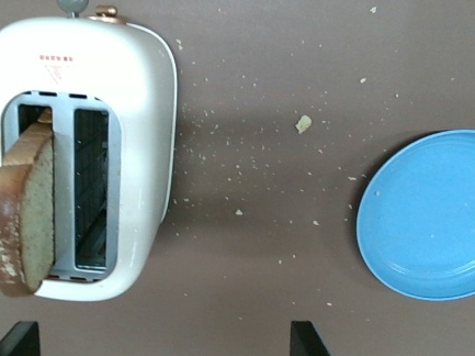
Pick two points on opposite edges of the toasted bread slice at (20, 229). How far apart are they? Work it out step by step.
Physical span: about 10.6 cm
Opposite edges: (19, 137), (21, 295)
Span in pixels = sqrt((21 - 19)^2 + (295 - 137)^2) = 158 px
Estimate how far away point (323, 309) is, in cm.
52.3
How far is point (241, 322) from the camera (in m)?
0.533
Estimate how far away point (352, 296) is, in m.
0.515
